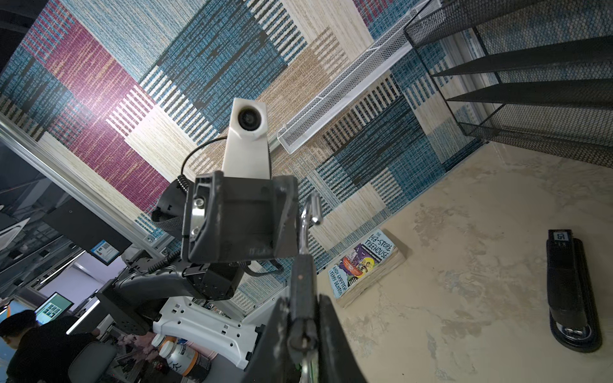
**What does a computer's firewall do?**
Filters network traffic

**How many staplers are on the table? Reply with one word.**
One

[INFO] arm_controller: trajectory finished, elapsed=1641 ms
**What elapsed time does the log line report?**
The log line reports an elapsed time of 1641 ms.

**I want to know the distance between the gripper fingertips and the spot at (302, 291).**
1.4 cm

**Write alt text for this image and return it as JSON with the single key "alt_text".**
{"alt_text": "Tilted robot wrist camera view of a pale tabletop with a black stapler and mesh organizer, beside a patchwork-patterned carpet."}

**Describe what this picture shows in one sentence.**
A tilted view from a robot's wrist shows a light tabletop with a stapler, a small book-like item and a black mesh organizer, with another robot arm, a patterned carpet and an office area beyond.

